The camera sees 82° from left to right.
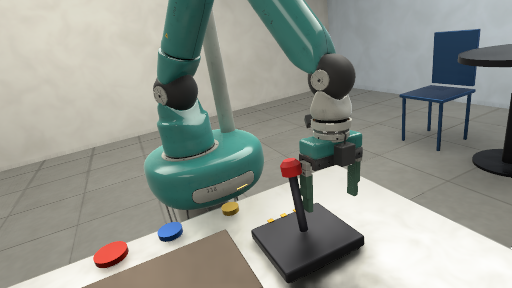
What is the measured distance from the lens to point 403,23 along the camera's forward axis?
3899 mm

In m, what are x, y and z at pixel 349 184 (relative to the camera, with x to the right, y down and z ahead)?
(0.186, 0.080, 0.590)

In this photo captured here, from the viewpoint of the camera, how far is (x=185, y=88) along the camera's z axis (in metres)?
0.794

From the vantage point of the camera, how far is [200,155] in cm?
83.2

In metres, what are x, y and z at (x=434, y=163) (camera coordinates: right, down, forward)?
(1.365, 0.149, 2.271)

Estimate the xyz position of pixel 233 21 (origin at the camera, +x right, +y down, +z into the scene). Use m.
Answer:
(-0.341, -1.857, 4.505)

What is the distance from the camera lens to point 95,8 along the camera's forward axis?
374.5cm

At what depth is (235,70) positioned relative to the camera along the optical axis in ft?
15.475

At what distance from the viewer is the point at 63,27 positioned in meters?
3.659

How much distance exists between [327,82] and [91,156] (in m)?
3.976

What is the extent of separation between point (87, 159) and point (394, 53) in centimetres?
430.5

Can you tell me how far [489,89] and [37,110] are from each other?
5.319m

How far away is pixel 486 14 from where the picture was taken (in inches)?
119.34

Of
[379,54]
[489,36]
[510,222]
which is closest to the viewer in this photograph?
[510,222]

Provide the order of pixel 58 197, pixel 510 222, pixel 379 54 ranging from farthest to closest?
pixel 379 54 > pixel 58 197 > pixel 510 222

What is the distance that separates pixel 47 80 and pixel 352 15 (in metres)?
4.402

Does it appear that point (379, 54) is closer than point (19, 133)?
No

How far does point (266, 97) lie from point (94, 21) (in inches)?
105.90

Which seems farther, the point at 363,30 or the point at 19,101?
the point at 363,30

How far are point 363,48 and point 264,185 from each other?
131.14 inches

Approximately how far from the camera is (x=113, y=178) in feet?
9.776

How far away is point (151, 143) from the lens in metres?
3.893

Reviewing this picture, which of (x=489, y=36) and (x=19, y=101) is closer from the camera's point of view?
(x=489, y=36)
